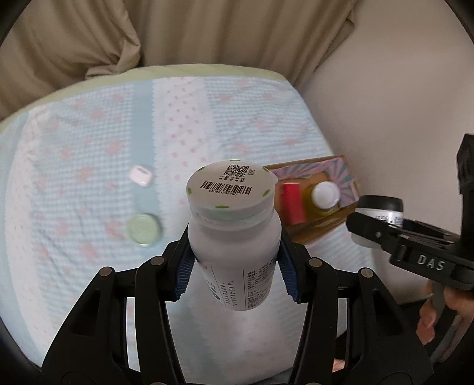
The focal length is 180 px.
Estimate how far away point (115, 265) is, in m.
0.287
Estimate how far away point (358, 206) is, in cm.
10.9
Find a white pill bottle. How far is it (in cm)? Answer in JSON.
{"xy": [234, 229], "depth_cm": 7.2}
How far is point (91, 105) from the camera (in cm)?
40.7
